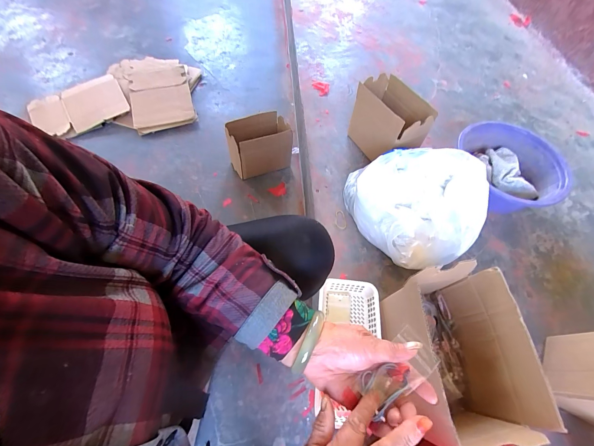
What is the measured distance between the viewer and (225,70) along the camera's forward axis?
4.435ft

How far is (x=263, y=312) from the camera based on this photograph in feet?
0.962

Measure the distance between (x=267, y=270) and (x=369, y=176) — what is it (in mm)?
410

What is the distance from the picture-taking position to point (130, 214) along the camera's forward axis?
0.764 ft

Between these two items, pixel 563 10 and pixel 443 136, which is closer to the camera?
pixel 443 136

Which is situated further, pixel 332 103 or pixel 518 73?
pixel 518 73

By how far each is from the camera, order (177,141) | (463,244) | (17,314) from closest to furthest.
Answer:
1. (17,314)
2. (463,244)
3. (177,141)

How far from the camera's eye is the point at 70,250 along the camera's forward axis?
0.595 feet

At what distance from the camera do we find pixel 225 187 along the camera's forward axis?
3.217 ft

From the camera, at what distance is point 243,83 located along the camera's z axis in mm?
1311

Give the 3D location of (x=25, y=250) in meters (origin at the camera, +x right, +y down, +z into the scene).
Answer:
(-0.162, 0.016, 0.158)

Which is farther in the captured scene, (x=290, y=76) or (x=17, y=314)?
(x=290, y=76)

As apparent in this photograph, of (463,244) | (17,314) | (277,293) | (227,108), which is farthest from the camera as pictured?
(227,108)

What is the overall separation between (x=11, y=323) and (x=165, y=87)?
1.270 m

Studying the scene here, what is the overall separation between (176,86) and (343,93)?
741mm

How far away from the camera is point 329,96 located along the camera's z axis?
971 millimetres

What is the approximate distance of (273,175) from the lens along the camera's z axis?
1008mm

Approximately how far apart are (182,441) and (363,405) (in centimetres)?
19.8

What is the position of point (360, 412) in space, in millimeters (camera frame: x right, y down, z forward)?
(64, 190, 265)

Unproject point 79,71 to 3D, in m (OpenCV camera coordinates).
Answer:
(-1.077, -0.748, 1.313)

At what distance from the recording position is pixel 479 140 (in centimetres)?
80.6

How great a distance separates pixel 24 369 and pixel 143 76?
1420 millimetres

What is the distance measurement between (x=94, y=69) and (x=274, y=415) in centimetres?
169.3
